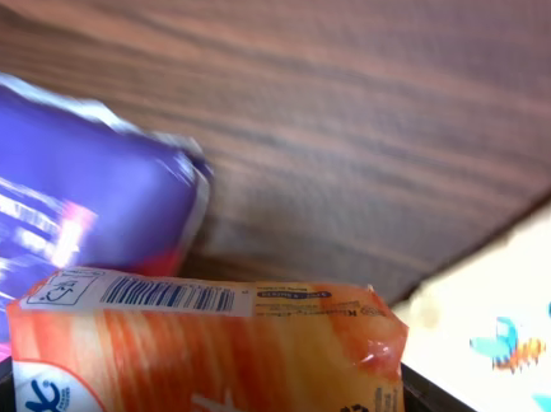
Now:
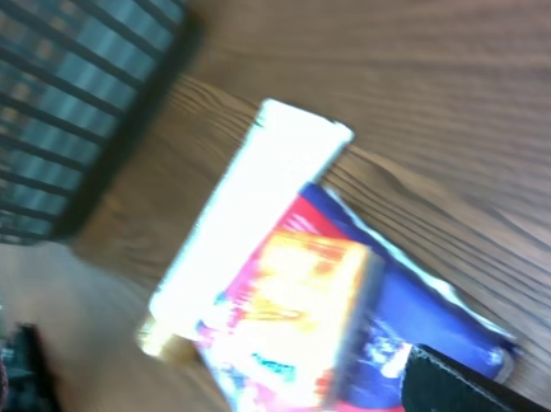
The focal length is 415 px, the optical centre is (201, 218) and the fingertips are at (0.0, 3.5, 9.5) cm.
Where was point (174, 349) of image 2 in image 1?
out of view
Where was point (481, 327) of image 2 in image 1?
[165, 147]
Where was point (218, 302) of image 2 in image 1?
out of view
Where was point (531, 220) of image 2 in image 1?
[177, 14]
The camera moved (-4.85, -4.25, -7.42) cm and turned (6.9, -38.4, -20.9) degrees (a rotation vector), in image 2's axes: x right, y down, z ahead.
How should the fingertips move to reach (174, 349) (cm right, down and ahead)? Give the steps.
Match in image 1: out of view, so can't triangulate
Estimated depth ≈ 29.5 cm
Right of the camera = (x - centre x) × depth / focal length = (174 - 201) × 29.5 / 415 = -1.9 cm
Down from the camera = (y - centre y) × depth / focal length = (349 - 218) × 29.5 / 415 = 9.3 cm
Offset = (right, down, depth) - fingertips = (-1.9, 9.3, 29.5) - (0.0, 3.5, 9.5) = (-1.9, 5.8, 20.0) cm
Would the fingertips close on that exact spot? no
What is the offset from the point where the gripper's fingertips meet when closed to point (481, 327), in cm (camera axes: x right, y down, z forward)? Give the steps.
Match in image 1: (165, 147)
Lens distortion: small
Without the rotation = (165, 147) rotated by (-6.9, 38.4, 20.9) degrees = (493, 238)
Parallax in y = 238 - 327 = -89 px
Pixels from centre = 238 - 218 = 20 px
Depth = (focal length × move down - pixels from centre × move ahead) / parallax = (415 × (-4.25) - 20 × (-7.42)) / (-89) = (-1763.75 - (-148.4)) / (-89) = -1615.35 / (-89) = 18.1 cm
Right of the camera ≈ 12.4 cm
Down from the camera ≈ 4.8 cm
Offset = (right, down, depth) - fingertips = (12.4, 4.8, 18.1) - (0.0, 3.5, 9.5) = (12.4, 1.3, 8.6) cm
Would the fingertips close on that exact spot? no
